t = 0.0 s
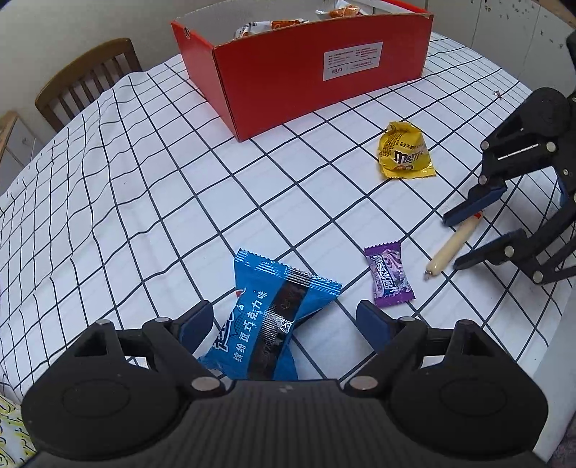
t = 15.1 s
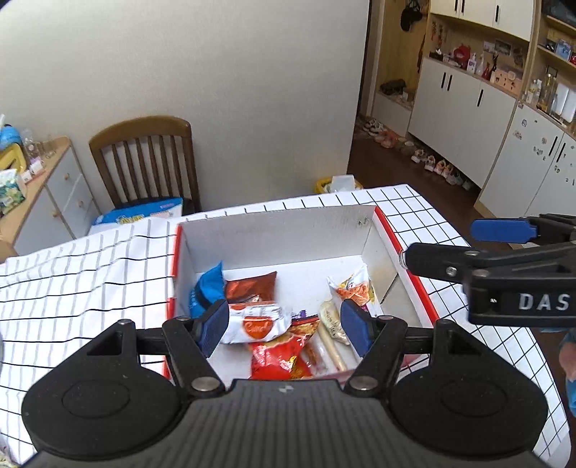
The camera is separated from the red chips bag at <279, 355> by 260 millimeters.
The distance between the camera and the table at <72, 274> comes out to 382 millimeters.
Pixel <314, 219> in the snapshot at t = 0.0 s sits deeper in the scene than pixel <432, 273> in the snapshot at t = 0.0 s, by 36 millimeters.
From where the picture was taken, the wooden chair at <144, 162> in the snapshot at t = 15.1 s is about 962 millimeters away.
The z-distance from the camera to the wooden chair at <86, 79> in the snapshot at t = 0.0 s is 680 millimeters.
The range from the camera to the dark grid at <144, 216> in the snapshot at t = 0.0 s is 224 millimeters.
